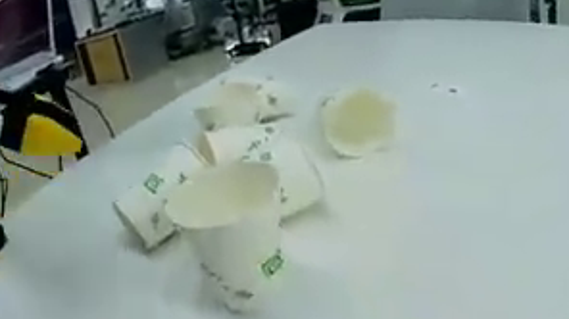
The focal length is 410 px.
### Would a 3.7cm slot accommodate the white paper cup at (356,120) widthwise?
Nope

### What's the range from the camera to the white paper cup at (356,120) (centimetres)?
41.7

